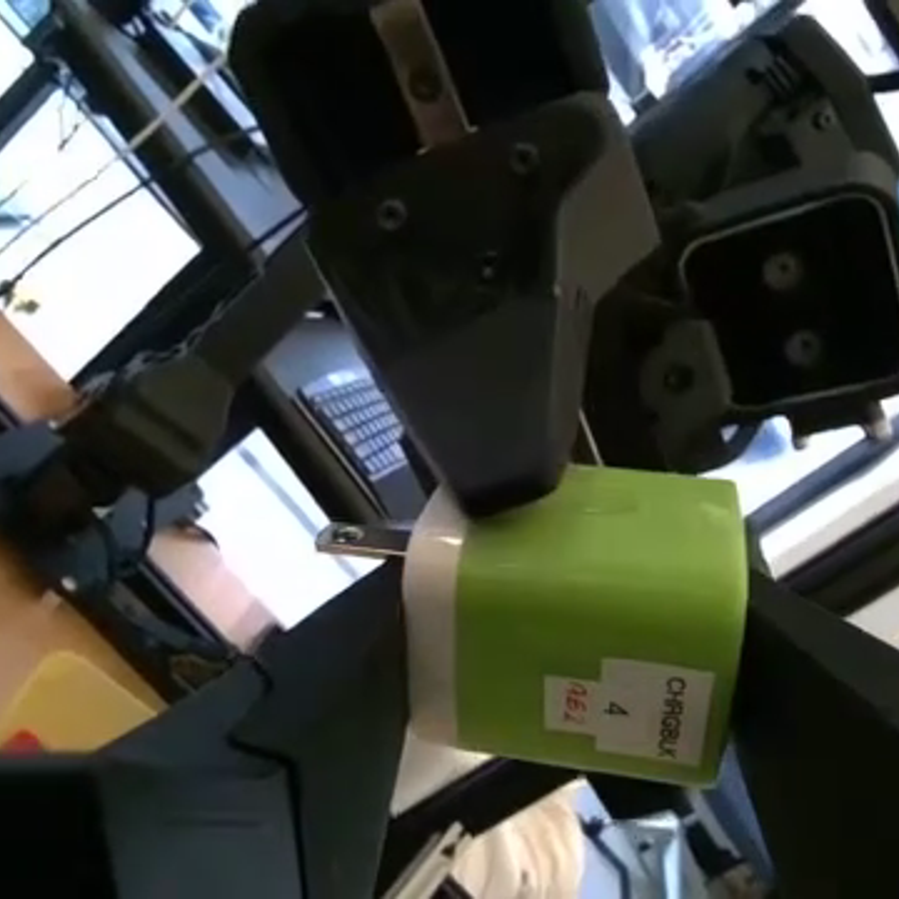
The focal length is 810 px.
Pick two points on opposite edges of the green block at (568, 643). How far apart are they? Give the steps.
Actual span ≈ 3.9 cm
Opposite edges: (555, 766), (589, 465)
Span in the image = √((589 - 555)² + (766 - 465)²) = 303 px
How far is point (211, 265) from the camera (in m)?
0.92
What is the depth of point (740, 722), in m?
0.09
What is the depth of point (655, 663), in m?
0.09
